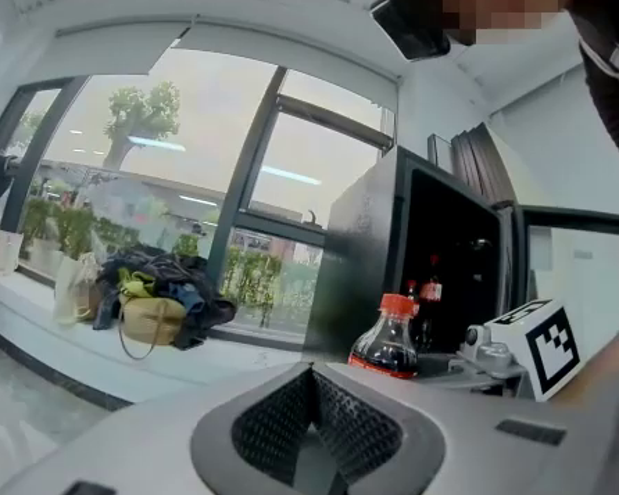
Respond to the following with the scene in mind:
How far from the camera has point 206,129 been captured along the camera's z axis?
1.133 metres

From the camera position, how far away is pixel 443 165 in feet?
3.485

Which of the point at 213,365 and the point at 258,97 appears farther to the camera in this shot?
the point at 258,97

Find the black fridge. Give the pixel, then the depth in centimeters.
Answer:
(447, 248), 52.4 centimeters

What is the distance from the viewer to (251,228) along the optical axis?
1115 millimetres

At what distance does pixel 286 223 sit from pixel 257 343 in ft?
2.208

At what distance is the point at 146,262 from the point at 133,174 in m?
0.628

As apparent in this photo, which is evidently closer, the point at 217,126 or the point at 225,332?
the point at 225,332

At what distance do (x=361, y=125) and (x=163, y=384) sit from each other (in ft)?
6.180

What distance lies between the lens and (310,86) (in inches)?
52.67

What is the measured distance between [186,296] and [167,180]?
0.737m

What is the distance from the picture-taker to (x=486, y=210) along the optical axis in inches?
16.23

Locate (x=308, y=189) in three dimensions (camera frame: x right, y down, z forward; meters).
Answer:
(-0.004, -0.354, 1.251)

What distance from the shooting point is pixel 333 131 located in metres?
1.352

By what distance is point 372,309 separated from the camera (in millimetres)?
320

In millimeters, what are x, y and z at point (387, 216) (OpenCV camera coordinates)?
(135, -54, 350)

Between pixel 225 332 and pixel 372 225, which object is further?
pixel 225 332

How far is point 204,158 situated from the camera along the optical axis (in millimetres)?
1116
